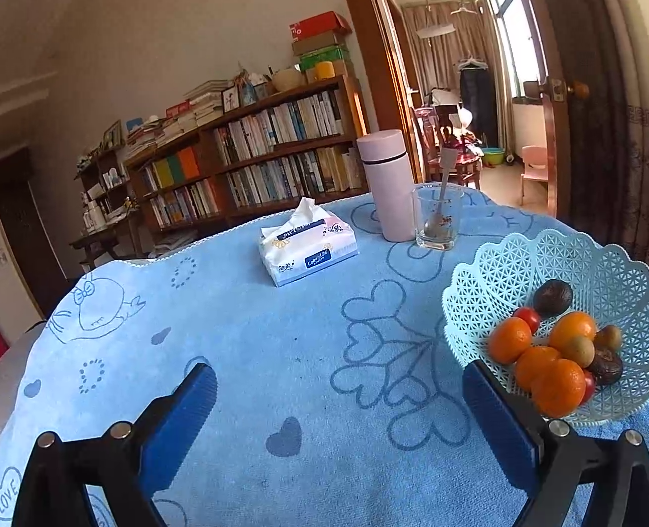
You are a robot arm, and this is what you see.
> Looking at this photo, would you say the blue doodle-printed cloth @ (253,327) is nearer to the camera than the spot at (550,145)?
Yes.
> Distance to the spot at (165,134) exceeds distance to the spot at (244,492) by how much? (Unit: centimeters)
Around 135.7 cm.
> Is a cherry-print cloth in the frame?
No.
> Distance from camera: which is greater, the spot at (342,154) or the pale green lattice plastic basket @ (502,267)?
The spot at (342,154).
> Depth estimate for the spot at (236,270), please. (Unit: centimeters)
Around 47.6 cm.
